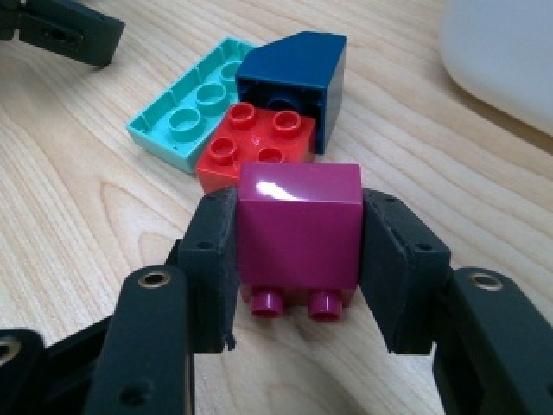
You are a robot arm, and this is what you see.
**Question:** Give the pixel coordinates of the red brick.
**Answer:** column 253, row 144

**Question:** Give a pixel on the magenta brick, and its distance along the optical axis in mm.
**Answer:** column 299, row 227, 86mm

